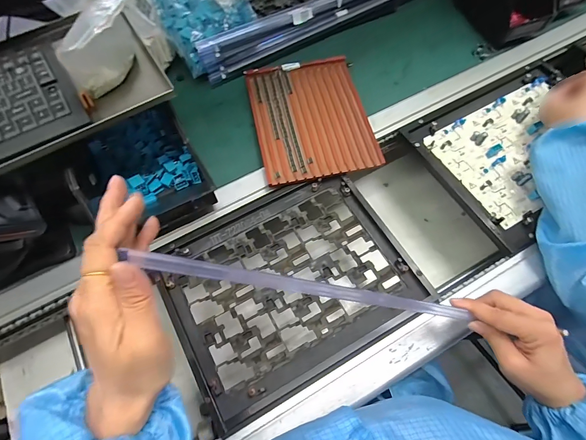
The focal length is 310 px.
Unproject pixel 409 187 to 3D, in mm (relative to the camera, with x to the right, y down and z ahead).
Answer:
(222, -60, 605)

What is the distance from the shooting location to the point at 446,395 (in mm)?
504

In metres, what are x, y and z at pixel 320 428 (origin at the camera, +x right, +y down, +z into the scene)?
(0.022, 0.166, 0.240)

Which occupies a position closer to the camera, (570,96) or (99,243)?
(99,243)

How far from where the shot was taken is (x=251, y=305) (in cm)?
42.0

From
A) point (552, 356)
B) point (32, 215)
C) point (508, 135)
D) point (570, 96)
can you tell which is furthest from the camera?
point (508, 135)

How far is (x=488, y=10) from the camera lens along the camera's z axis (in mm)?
595

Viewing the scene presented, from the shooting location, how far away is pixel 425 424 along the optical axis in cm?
23.2

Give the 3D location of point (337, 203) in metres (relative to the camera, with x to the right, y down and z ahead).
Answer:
(0.068, -0.024, 0.488)

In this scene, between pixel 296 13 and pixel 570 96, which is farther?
pixel 296 13

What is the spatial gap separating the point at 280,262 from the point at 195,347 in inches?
6.20

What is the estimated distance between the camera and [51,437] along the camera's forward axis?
0.188 meters

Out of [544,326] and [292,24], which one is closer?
[544,326]

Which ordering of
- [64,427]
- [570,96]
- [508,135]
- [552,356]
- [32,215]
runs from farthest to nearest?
[508,135] > [570,96] > [32,215] > [552,356] > [64,427]

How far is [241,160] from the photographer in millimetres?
513

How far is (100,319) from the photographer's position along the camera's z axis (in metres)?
0.193

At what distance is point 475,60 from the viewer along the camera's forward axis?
1.971 ft

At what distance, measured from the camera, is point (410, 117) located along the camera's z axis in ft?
1.747

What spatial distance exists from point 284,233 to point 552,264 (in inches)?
13.76

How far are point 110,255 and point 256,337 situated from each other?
0.803ft

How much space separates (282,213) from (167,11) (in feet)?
1.277

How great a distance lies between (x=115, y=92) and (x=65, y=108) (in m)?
0.058

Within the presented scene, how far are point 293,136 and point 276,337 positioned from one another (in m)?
0.306
